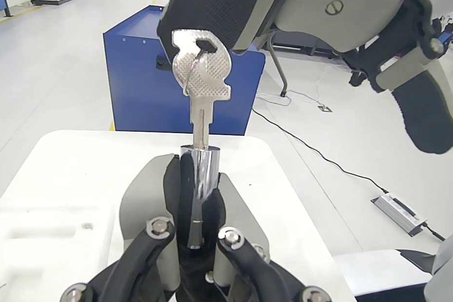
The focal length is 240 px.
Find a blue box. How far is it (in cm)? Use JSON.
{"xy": [150, 101], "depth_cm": 65.1}
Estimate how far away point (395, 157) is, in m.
1.886
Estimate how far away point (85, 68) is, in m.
2.434
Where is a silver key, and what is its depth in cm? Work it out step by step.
Pixel: (200, 72)
Edge pixels: (201, 30), (203, 148)
Size in pixels = sqrt((203 - 201)^2 + (148 - 30)^2) = 118 px
Actual size: about 5.4 cm
Depth = focal length * actual size / size in pixels = 240 * 5.4 / 118 = 11.0 cm
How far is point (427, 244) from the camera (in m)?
1.236
